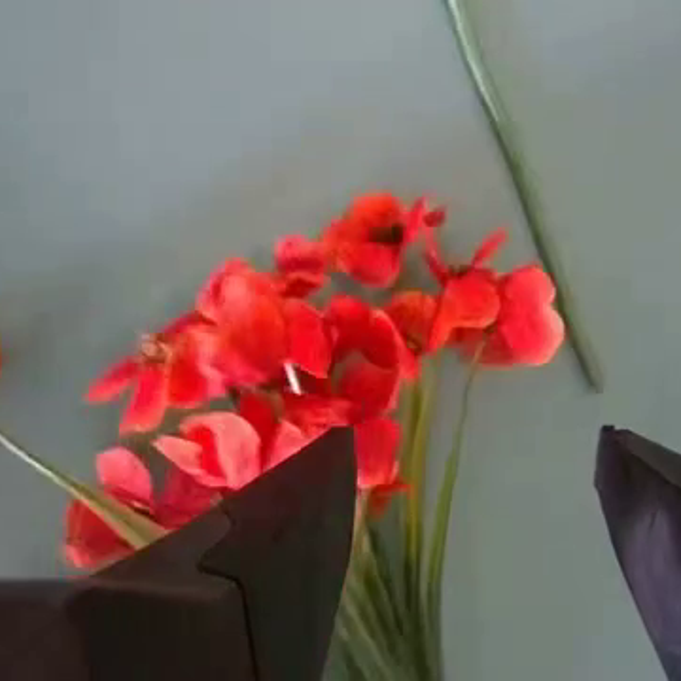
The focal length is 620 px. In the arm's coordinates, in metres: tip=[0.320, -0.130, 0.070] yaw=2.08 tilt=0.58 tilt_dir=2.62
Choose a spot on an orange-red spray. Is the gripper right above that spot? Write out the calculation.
Orange-red spray: at (330, 360)
Spot straight below the gripper: (402, 423)
Error right in the image ≈ -0.018 m
Error up in the image ≈ 0.015 m
Image right, in the arm's axes = (cos(yaw), sin(yaw)) = (cos(2.08), sin(2.08)) = (-0.487, 0.873)
Image up, in the arm's axes = (-sin(yaw), cos(yaw)) = (-0.873, -0.487)
Move = error right × image right + error up × image up = -0.018 × (-0.487, 0.873) + 0.015 × (-0.873, -0.487) = (-0.004, -0.023) m
Goal = tip + move = (0.320, -0.130) + (-0.004, -0.023) = (0.316, -0.153) m
Distance to move = √((-0.004)² + (-0.023)²) = 0.023 m
Lined up (within 0.02 m)? 0.023 ≥ 0.02, so no
